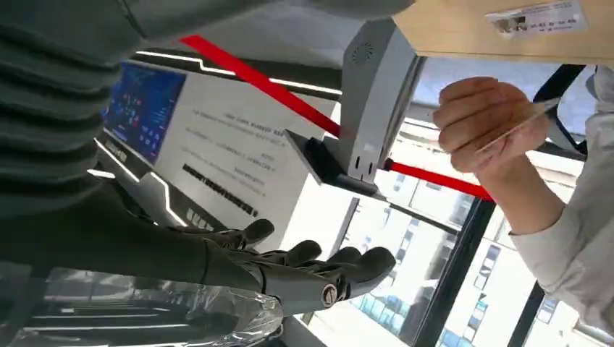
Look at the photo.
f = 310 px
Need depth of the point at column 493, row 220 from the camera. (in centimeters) The camera is 298.4 cm from the point at column 493, row 220.
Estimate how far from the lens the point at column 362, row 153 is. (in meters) Maybe 1.222 m.
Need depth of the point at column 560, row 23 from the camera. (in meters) Close to 0.329 m.
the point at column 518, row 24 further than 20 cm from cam yes
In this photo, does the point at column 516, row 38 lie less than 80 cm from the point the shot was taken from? yes
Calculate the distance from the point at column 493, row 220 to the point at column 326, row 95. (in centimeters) roughly 206.1 cm
